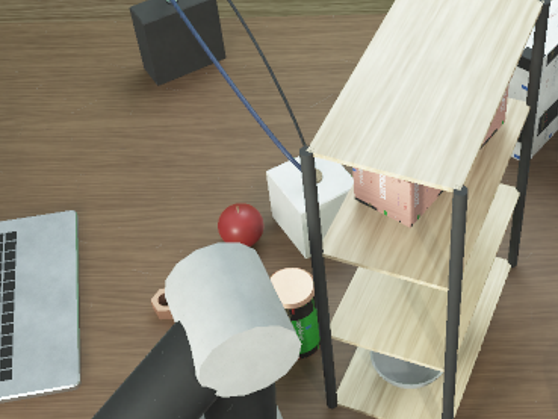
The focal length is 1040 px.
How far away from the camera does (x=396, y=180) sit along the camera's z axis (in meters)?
1.089

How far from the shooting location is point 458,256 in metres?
1.014

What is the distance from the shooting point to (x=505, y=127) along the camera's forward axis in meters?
1.220

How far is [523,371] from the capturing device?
1.349 meters

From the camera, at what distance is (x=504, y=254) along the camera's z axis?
58.41 inches

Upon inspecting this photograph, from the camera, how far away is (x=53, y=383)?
54.98 inches

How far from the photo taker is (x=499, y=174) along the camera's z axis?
3.838 feet

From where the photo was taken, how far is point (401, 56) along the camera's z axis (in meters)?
1.089

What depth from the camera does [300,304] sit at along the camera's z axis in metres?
1.309
